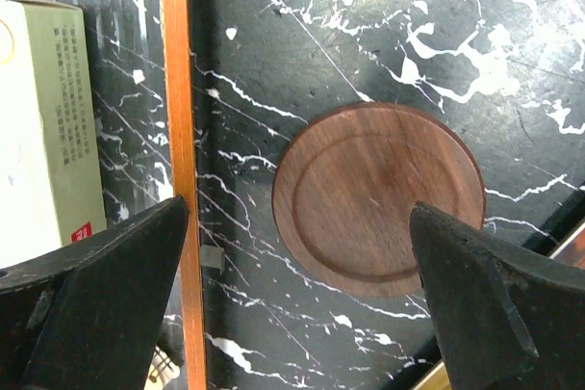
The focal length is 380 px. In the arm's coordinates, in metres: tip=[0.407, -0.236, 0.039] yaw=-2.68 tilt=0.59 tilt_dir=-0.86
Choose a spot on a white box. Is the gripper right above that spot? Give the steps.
White box: at (52, 207)
Going straight down, the gripper lands at: (303, 194)
Offset right in the image ≈ -0.095 m
Offset up in the image ≈ 0.000 m
Image right, in the arm's axes = (cos(yaw), sin(yaw)) = (cos(-2.68), sin(-2.68)) = (-0.895, -0.445)
Image up, in the arm's axes = (-sin(yaw), cos(yaw)) = (0.445, -0.895)
Move = offset right × image right + offset up × image up = -0.095 × (-0.895, -0.445) + 0.000 × (0.445, -0.895) = (0.085, 0.042) m
New position = tip + move = (0.407, -0.236) + (0.085, 0.042) = (0.492, -0.194) m
Length of the move = √(0.085² + 0.042²) = 0.095 m
Lined up (within 0.02 m)? 0.095 ≥ 0.02, so no
